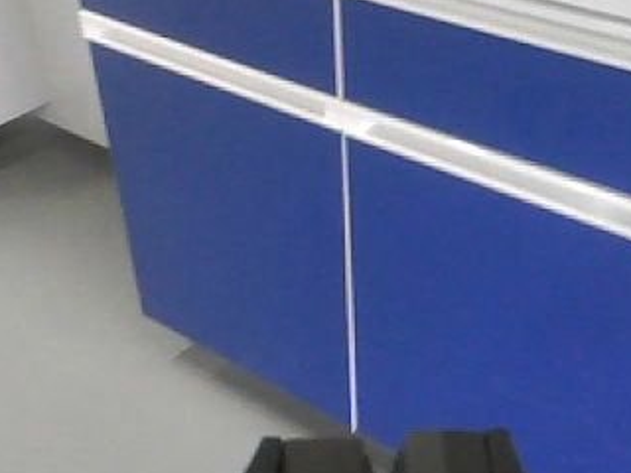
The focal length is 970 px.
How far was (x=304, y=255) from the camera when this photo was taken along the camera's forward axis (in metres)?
1.062

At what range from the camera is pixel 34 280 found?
1.593 m

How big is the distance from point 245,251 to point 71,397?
40.6cm

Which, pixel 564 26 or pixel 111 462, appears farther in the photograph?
pixel 111 462

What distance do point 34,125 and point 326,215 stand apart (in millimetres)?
1209

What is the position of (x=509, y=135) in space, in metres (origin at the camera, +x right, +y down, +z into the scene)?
(0.162, -0.084, 0.800)

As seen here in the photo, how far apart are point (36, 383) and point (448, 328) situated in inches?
27.09

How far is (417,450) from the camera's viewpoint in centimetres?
11.1

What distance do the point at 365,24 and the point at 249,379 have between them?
0.668 m

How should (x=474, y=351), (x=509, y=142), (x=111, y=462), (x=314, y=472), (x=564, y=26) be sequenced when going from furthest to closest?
(x=111, y=462) > (x=474, y=351) > (x=509, y=142) > (x=564, y=26) > (x=314, y=472)

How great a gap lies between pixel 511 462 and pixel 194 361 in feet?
4.351

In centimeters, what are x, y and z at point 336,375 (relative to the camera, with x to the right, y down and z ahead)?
(2.5, 16.4, 113.4)

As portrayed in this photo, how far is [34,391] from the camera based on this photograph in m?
1.382

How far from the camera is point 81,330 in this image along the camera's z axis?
148.6 centimetres

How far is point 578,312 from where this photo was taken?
84.5cm

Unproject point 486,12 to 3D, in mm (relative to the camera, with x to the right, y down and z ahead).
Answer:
(134, -175, 753)

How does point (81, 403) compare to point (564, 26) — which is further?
point (81, 403)

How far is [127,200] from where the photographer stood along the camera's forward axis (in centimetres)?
124.4

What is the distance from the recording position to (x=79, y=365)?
1419 mm

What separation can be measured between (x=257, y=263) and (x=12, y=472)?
0.437 m

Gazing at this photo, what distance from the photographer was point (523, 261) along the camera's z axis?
858mm

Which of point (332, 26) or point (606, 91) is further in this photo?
point (332, 26)

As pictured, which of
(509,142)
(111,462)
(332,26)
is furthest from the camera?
(111,462)
